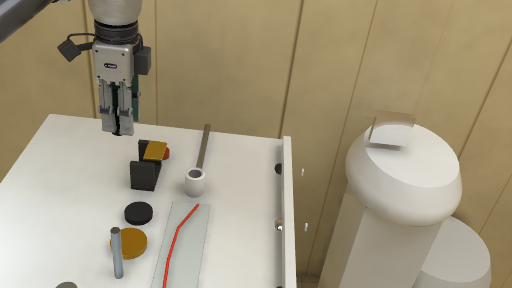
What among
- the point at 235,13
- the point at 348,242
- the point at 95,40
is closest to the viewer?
the point at 95,40

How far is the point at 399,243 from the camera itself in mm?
1376

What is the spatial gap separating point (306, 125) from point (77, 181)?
0.76 meters

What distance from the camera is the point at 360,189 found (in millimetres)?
1278

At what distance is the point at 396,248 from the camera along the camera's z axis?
138.9cm

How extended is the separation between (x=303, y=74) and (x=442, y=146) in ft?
1.46

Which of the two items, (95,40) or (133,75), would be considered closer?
(95,40)

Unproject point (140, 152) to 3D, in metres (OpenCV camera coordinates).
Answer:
(-0.257, 0.019, 1.081)

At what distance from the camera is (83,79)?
1.49 metres

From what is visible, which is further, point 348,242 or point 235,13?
point 348,242

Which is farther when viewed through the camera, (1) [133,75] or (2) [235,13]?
(2) [235,13]

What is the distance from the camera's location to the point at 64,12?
1.37 meters

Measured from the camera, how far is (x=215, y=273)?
88.9cm

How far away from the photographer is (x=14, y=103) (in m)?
1.55

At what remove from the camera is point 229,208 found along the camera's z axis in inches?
40.52

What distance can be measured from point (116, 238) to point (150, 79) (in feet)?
2.54

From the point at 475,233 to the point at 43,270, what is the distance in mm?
1421

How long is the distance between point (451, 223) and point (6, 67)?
5.117 feet

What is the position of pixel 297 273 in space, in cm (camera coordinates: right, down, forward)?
(17.0, 53.0, 198.8)

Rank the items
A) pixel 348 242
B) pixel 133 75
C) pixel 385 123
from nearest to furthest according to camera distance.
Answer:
1. pixel 133 75
2. pixel 385 123
3. pixel 348 242

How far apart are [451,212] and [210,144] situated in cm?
64.0

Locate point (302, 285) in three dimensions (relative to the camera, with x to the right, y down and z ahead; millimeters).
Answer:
(187, 569, 1955)

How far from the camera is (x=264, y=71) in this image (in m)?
1.45
